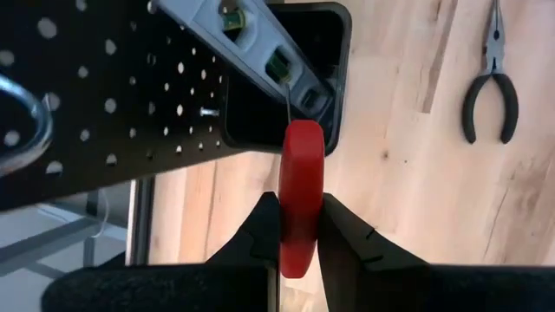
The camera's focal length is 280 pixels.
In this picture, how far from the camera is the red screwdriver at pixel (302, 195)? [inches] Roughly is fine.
3 in
